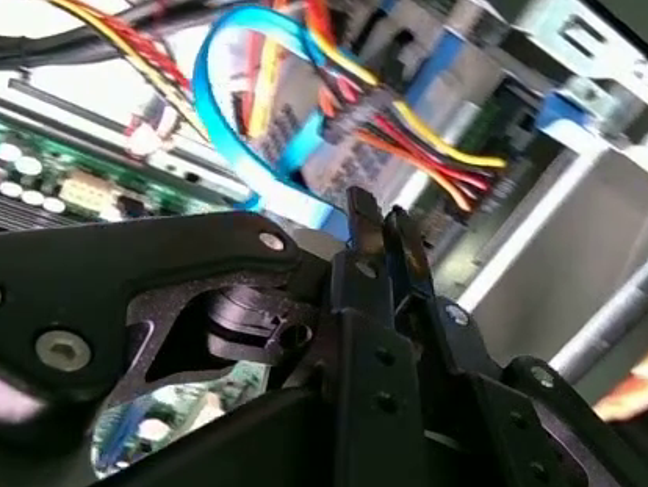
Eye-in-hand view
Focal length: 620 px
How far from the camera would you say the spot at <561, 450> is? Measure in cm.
10.8
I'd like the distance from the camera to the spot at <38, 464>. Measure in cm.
6.9
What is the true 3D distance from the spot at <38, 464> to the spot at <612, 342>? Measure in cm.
18.7
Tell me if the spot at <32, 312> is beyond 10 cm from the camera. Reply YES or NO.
NO
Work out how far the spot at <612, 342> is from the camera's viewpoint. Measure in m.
0.204
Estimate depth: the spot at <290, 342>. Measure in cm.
11.6
